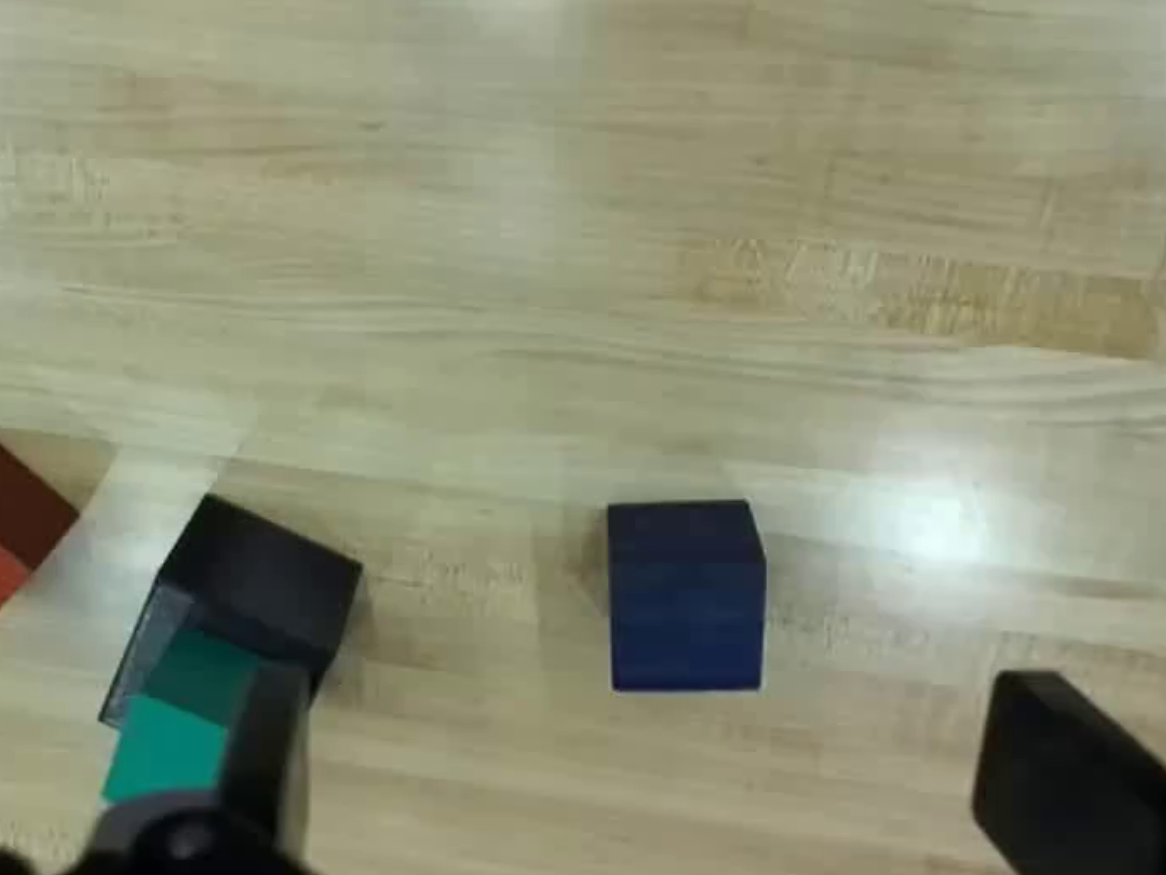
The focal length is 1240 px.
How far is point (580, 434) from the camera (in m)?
0.439
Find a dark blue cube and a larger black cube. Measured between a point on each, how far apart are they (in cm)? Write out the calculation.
Dark blue cube: pixel (684, 548), depth ≈ 41.3 cm
Larger black cube: pixel (258, 587), depth ≈ 43.0 cm
Gap in the image plane ≈ 14.5 cm
Depth gap = 43.0 - 41.3 = 1.7 cm
Straight-line distance = √(gap in the image plane² + depth gap²) = √(14.5² + 1.7²) = 14.6 cm
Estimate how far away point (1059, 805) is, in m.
0.142
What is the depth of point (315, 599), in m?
0.440
